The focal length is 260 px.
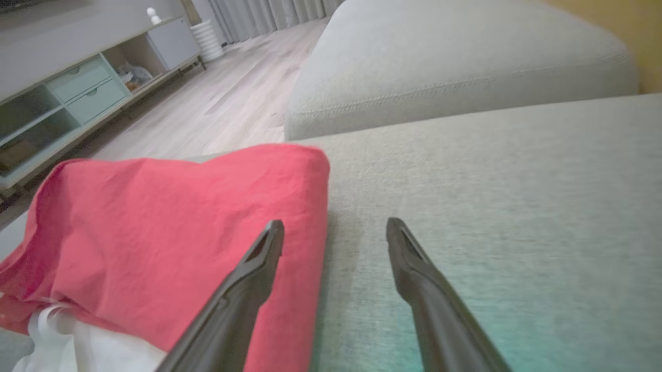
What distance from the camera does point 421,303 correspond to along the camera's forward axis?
71 mm

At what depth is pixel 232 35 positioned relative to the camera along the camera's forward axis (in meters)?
3.265

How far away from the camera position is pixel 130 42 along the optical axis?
2.015m

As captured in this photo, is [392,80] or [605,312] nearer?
[605,312]

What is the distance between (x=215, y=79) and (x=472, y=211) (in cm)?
252.2

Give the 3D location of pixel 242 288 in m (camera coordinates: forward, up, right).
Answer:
(0.074, -0.024, -0.026)

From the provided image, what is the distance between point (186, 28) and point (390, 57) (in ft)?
9.077

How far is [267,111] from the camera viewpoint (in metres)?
1.355

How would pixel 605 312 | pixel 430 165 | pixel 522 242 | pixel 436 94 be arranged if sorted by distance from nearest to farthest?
pixel 605 312, pixel 522 242, pixel 430 165, pixel 436 94

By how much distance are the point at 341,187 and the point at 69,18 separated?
2.809 metres

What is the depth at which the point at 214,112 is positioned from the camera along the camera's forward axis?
1.564m

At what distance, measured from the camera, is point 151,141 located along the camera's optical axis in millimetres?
1514

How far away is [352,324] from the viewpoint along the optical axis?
4.57 inches

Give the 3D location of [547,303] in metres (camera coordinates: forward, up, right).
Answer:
(0.102, -0.040, 0.090)

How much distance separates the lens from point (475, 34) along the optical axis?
0.399m

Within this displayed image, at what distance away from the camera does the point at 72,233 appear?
0.150 m

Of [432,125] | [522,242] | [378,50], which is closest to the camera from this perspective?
[522,242]

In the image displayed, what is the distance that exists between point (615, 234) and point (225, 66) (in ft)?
9.717

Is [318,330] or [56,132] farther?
[56,132]

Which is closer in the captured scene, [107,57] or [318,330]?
[318,330]

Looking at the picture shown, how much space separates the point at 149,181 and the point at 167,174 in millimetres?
14

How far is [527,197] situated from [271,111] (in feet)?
4.478

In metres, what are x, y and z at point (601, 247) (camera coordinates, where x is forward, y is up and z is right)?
(0.112, -0.019, 0.126)
